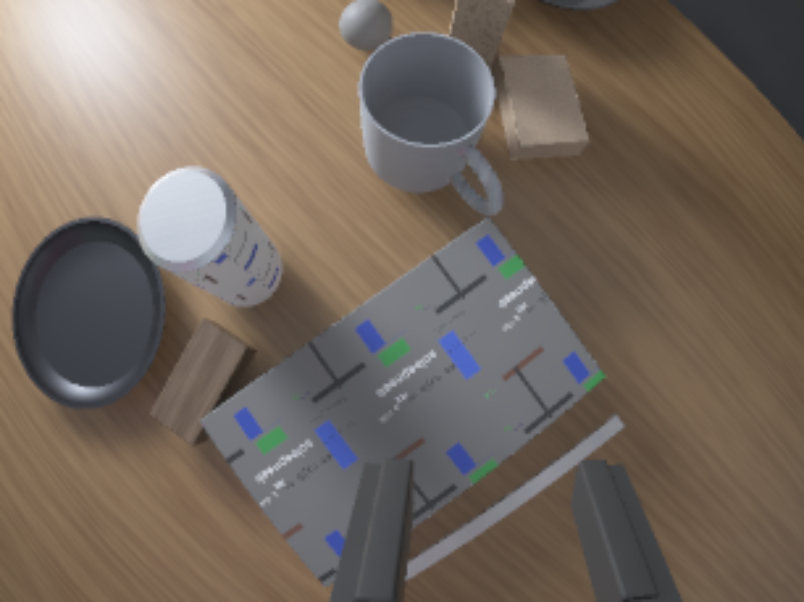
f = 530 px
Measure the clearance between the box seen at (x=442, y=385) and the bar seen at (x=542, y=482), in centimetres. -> 2.9 cm
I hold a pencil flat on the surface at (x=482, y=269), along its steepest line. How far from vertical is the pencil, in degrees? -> 90 deg
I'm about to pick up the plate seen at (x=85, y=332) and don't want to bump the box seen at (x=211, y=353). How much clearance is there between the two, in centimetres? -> 2.1 cm
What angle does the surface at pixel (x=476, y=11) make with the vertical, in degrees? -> 0 deg
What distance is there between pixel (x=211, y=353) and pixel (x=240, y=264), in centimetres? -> 8.9 cm
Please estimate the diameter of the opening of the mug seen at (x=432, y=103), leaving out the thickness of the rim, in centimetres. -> 8.1 cm
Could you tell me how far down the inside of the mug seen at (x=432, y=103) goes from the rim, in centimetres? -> 7.8 cm
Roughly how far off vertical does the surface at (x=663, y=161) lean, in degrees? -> 90 deg
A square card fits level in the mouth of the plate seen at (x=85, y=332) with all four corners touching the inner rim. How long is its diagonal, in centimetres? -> 13.5 cm
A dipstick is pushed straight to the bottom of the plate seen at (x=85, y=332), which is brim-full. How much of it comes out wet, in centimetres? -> 1.4 cm
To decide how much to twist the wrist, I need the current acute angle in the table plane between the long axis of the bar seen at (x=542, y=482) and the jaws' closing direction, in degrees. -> 35 deg
